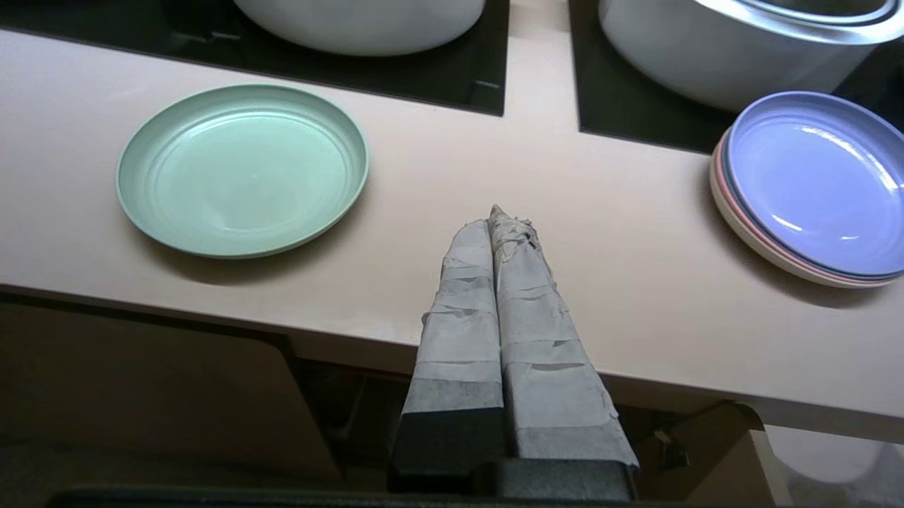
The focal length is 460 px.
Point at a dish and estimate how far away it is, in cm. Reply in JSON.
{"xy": [243, 170], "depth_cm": 39.1}
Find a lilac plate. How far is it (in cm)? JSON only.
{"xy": [812, 183], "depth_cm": 42.9}
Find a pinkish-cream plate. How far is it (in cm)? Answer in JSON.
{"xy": [734, 218], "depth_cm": 40.1}
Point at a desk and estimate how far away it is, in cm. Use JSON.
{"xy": [565, 233], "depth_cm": 40.2}
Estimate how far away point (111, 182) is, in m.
0.37
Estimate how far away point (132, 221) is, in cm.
32.4
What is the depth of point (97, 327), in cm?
36.1
